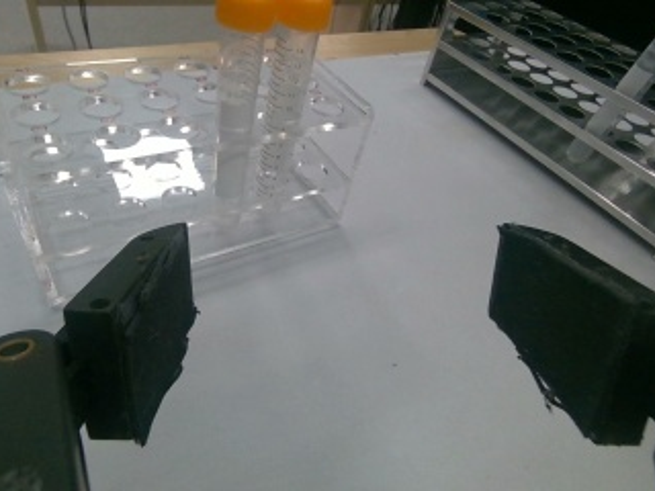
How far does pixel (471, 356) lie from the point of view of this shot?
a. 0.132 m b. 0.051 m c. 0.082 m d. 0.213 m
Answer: d.
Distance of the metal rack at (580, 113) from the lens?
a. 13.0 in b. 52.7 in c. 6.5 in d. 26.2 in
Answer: a.
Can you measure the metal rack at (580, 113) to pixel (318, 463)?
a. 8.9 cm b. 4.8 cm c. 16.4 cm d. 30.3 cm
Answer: d.
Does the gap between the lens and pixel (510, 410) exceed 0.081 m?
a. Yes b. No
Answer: a.
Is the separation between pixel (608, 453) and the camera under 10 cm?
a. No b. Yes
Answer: a.
